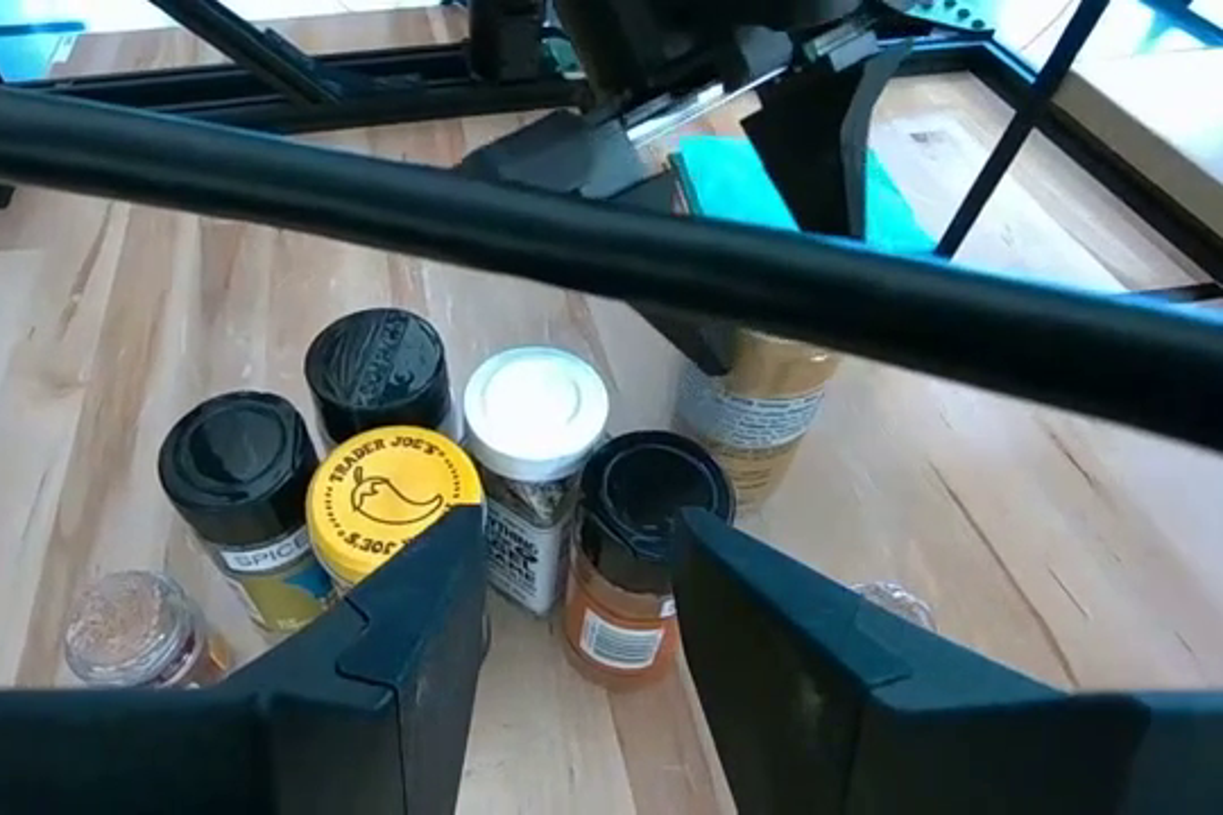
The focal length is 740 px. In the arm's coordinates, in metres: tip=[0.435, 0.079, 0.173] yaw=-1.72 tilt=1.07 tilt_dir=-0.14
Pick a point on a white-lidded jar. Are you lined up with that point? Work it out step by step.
White-lidded jar: pixel (535, 395)
Where the gripper would land if lowered vertically: (549, 813)
Gap right in the image: about -0.004 m
Gap up in the image: about 0.093 m
Image right, in the arm's axes = (cos(yaw), sin(yaw)) = (cos(-1.72), sin(-1.72)) = (-0.149, -0.989)
Image up, in the arm's axes = (-sin(yaw), cos(yaw)) = (0.989, -0.149)
Move = gap right * image right + gap up * image up = -0.004 * (-0.149, -0.989) + 0.093 * (0.989, -0.149) = (0.093, -0.010) m
Target = tip + move = (0.435, 0.079) + (0.093, -0.010) = (0.528, 0.069) m
Distance to move = sqrt(0.093^2 + (-0.010)^2) = 0.094 m
Lined up (within 0.02 m)? 0.094 >= 0.02, so no
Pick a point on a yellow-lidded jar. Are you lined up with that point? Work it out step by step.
Yellow-lidded jar: pixel (390, 478)
Where the gripper would land if lowered vertically: (549, 813)
Gap right in the image: about -0.045 m
Gap up in the image: about 0.062 m
Image right, in the arm's axes = (cos(yaw), sin(yaw)) = (cos(-1.72), sin(-1.72)) = (-0.149, -0.989)
Image up, in the arm's axes = (-sin(yaw), cos(yaw)) = (0.989, -0.149)
Move = gap right * image right + gap up * image up = -0.045 * (-0.149, -0.989) + 0.062 * (0.989, -0.149) = (0.068, 0.035) m
Target = tip + move = (0.435, 0.079) + (0.068, 0.035) = (0.503, 0.114) m
Distance to move = sqrt(0.068^2 + 0.035^2) = 0.076 m
Lined up (within 0.02 m)? 0.076 >= 0.02, so no
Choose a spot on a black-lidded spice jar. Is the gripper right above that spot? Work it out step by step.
Black-lidded spice jar: pixel (238, 453)
Where the gripper would land if lowered vertically: (549, 813)
Gap right in the image: about -0.092 m
Gap up in the image: about 0.073 m
Image right, in the arm's axes = (cos(yaw), sin(yaw)) = (cos(-1.72), sin(-1.72)) = (-0.149, -0.989)
Image up, in the arm's axes = (-sin(yaw), cos(yaw)) = (0.989, -0.149)
Move = gap right * image right + gap up * image up = -0.092 * (-0.149, -0.989) + 0.073 * (0.989, -0.149) = (0.086, 0.080) m
Target = tip + move = (0.435, 0.079) + (0.086, 0.080) = (0.521, 0.159) m
Distance to move = sqrt(0.086^2 + 0.080^2) = 0.117 m
Lined up (within 0.02 m)? 0.117 >= 0.02, so no
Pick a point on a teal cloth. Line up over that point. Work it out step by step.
Teal cloth: pixel (732, 193)
Where the gripper would land if lowered vertically: (549, 813)
Gap right in the image: about 0.121 m
Gap up in the image: about 0.331 m
Image right, in the arm's axes = (cos(yaw), sin(yaw)) = (cos(-1.72), sin(-1.72)) = (-0.149, -0.989)
Image up, in the arm's axes = (-sin(yaw), cos(yaw)) = (0.989, -0.149)
Move = gap right * image right + gap up * image up = 0.121 * (-0.149, -0.989) + 0.331 * (0.989, -0.149) = (0.309, -0.169) m
Target = tip + move = (0.435, 0.079) + (0.309, -0.169) = (0.744, -0.090) m
Distance to move = sqrt(0.309^2 + (-0.169)^2) = 0.352 m
Lined up to begin with (within 0.02 m)? 0.352 >= 0.02, so no
